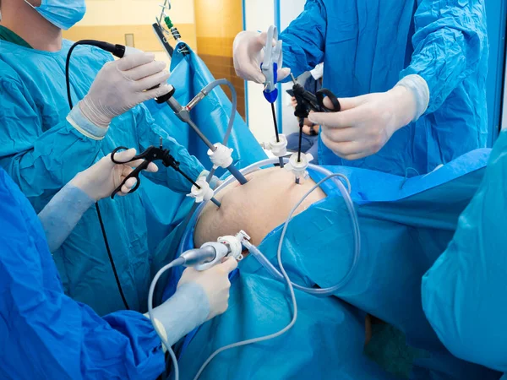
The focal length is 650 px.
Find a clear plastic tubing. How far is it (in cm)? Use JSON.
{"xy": [263, 257], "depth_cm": 116.5}
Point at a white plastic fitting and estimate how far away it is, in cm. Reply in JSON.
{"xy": [226, 249], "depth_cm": 112.0}
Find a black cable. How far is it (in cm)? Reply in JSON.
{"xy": [98, 210], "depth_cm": 130.4}
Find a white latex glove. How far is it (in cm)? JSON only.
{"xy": [372, 118], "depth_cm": 106.7}
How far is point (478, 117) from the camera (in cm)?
139.3
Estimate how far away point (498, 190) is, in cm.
77.5
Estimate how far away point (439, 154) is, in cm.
141.0
